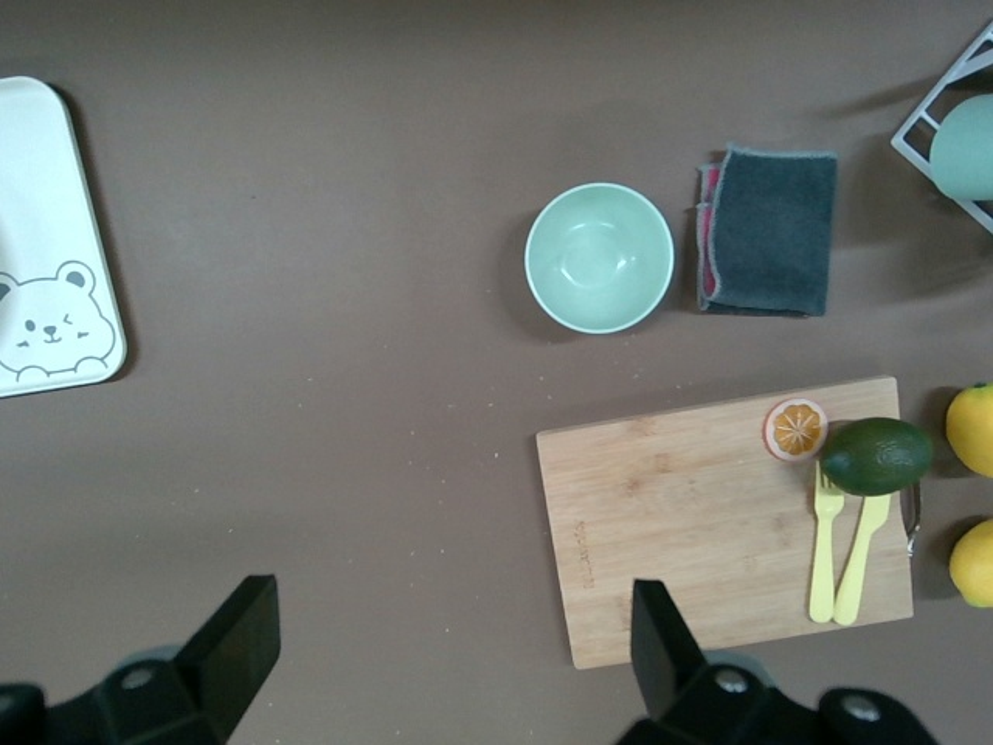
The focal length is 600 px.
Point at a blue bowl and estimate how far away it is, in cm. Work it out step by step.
Position in the image: (598, 255)
Edges: (598, 183), (598, 332)
Apparent span = 332 − 183 = 149 px
True span ≈ 12.0 cm
Depth = focal length × true span / apparent span = 600 × 12.0 / 149 = 48.3 cm
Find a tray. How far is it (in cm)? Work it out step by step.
Position in the image: (59, 318)
Edges: (62, 103), (62, 387)
Apparent span = 387 − 103 = 284 px
True span ≈ 25.2 cm
Depth = focal length × true span / apparent span = 600 × 25.2 / 284 = 53.2 cm
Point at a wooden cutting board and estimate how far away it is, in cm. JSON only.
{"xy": [677, 497], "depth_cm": 55.1}
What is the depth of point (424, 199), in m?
0.532
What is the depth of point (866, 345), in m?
0.544
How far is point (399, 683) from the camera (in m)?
0.599
